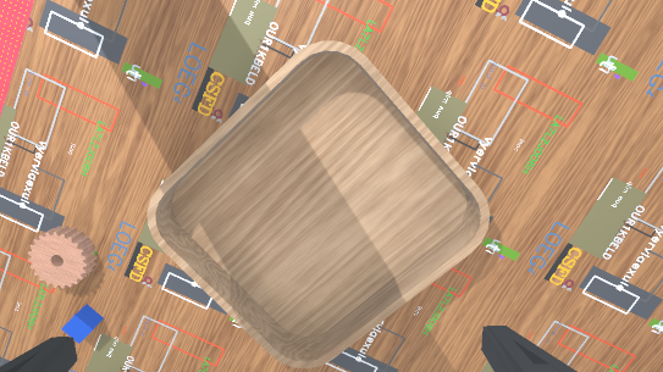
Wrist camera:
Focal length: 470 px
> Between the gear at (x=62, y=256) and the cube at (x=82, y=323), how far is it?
Approximately 64 millimetres.
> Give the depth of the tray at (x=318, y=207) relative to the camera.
Approximately 393 millimetres.
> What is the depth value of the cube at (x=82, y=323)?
Approximately 401 millimetres.
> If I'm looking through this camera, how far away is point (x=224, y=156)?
Approximately 383 millimetres.
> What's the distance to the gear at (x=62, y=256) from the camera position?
Approximately 389 millimetres.
